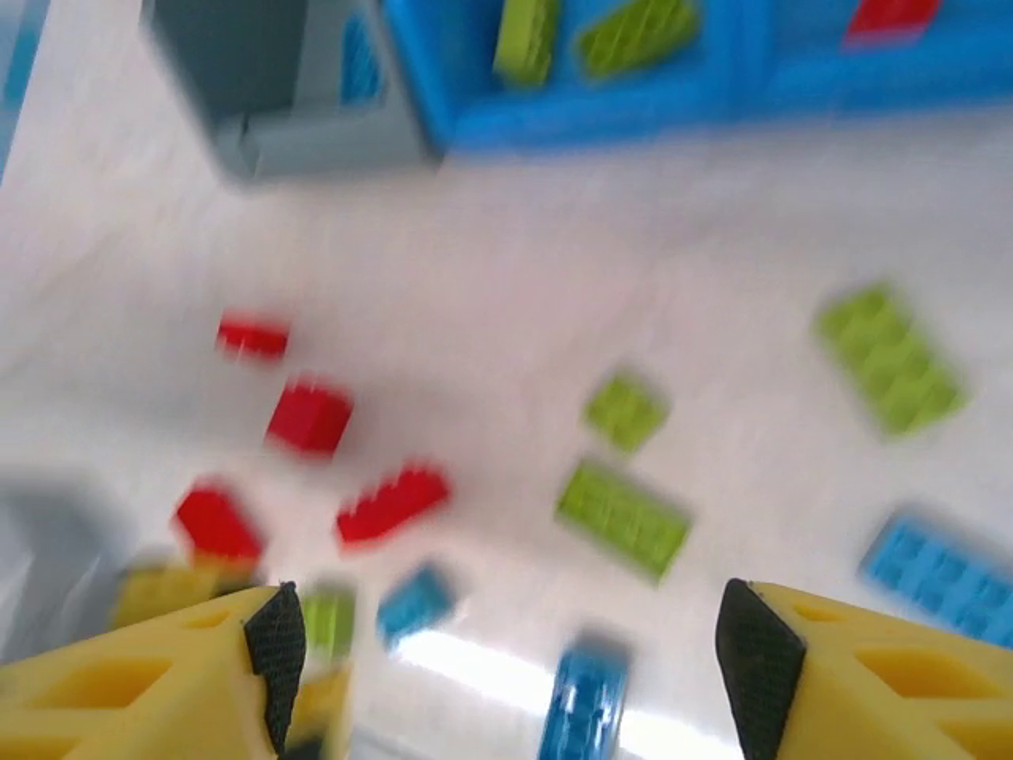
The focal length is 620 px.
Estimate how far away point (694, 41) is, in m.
0.330
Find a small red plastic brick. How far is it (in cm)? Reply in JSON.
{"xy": [311, 415], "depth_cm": 36.9}
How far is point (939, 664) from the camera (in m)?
0.068
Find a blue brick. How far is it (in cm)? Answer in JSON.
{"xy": [940, 573], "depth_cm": 25.3}
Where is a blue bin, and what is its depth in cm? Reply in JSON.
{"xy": [445, 38], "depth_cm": 32.1}
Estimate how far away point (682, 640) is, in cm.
30.4
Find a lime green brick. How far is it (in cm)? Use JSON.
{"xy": [909, 387], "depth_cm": 26.5}
